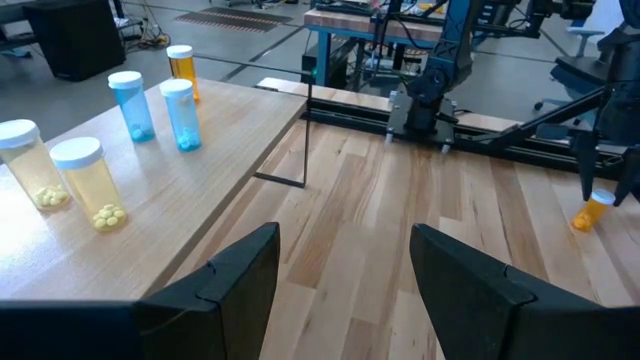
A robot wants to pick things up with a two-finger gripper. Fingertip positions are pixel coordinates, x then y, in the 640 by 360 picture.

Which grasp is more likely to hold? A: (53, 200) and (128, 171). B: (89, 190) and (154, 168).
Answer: A

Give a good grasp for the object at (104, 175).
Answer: [[50, 200], [132, 173]]

